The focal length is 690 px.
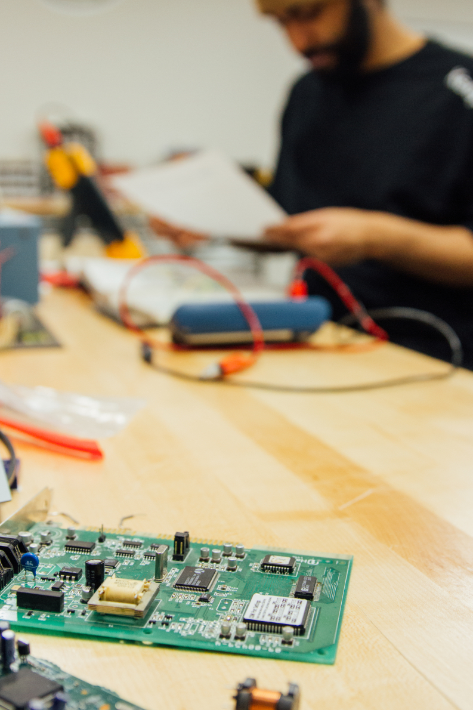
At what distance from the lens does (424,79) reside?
140 centimetres

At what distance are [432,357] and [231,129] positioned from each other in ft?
12.5

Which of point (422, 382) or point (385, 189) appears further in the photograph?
point (385, 189)

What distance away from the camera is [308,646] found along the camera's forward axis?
0.35m

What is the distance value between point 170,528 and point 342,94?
4.26ft

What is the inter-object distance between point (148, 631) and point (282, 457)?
0.89ft

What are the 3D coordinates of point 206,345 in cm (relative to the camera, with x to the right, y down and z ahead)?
(-4, -1, 100)

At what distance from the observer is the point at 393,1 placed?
15.6 ft

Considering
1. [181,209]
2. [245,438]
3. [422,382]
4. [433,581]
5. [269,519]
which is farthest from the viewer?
[181,209]

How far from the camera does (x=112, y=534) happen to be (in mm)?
454

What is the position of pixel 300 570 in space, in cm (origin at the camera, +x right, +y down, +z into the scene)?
(4, 13, 42)

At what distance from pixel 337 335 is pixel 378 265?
13.0 inches

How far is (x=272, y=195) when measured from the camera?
1.77 m

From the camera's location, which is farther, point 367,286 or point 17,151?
point 17,151

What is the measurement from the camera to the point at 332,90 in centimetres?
156

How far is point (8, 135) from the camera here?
4256 mm

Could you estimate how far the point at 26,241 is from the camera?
3.82 feet

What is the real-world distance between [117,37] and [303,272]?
3.46 meters

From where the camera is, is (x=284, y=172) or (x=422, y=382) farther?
(x=284, y=172)

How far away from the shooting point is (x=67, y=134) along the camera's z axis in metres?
4.12

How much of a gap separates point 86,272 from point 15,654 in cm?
102

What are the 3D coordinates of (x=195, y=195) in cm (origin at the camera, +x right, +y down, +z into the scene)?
(-8, -30, 129)

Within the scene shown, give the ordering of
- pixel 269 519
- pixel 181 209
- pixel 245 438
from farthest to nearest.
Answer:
pixel 181 209, pixel 245 438, pixel 269 519
